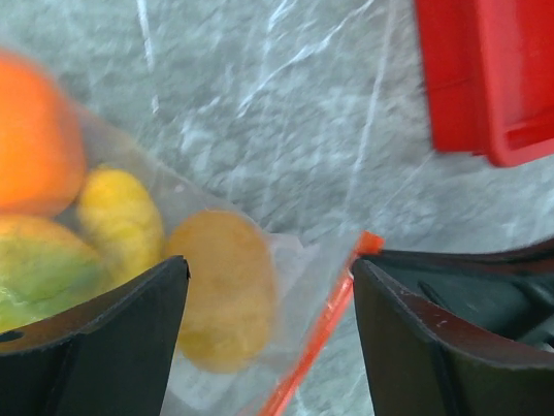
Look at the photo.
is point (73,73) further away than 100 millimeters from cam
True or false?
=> True
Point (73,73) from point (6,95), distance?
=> 85 millimeters
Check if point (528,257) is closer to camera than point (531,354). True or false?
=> False
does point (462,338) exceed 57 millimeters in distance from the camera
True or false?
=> True
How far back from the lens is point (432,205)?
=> 387 millimeters
